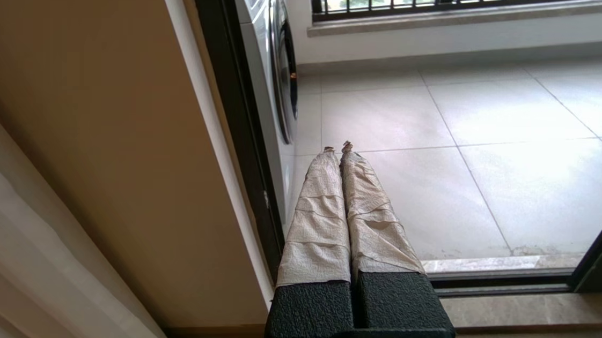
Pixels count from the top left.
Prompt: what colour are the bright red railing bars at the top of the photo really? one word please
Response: black

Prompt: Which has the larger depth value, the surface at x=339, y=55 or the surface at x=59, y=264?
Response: surface at x=339, y=55

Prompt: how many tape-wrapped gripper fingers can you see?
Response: there are two tape-wrapped fingers.

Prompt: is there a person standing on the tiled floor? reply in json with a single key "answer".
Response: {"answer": "no"}

